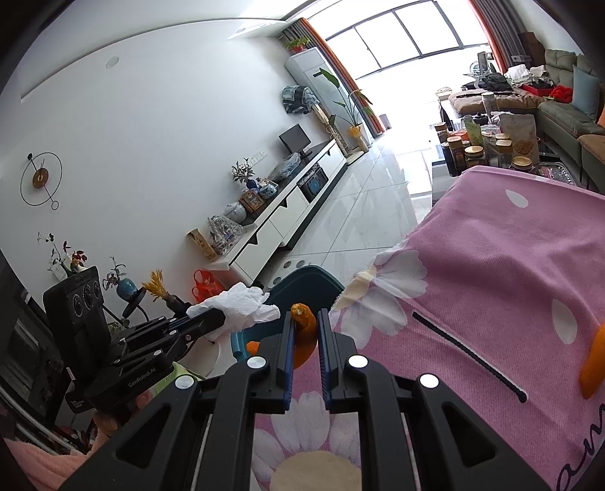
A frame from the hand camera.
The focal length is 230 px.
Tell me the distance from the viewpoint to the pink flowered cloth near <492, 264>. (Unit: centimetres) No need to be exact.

14 centimetres

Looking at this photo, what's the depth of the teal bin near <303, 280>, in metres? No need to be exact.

0.41 metres

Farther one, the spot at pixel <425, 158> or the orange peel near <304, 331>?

the spot at pixel <425, 158>

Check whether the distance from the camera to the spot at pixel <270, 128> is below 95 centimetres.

no

